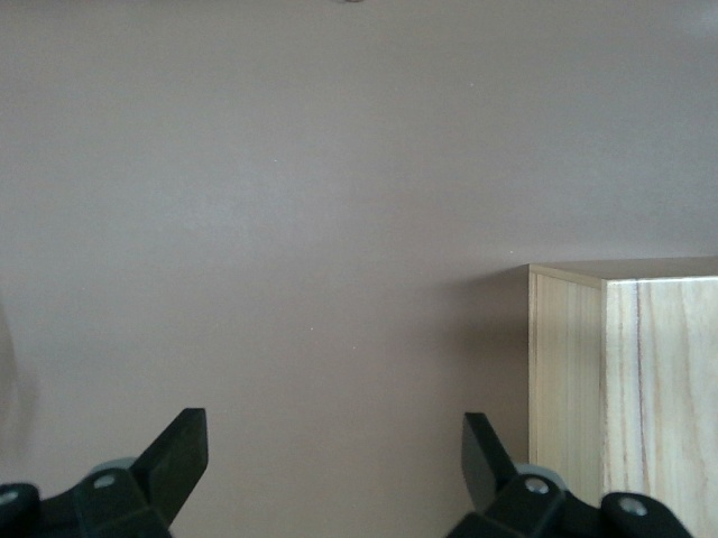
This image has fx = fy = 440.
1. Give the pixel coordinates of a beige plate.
Beige plate not found
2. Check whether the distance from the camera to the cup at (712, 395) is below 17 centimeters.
Not found
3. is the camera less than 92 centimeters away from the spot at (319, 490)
Yes
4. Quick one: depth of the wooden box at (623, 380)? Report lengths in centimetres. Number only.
40.8
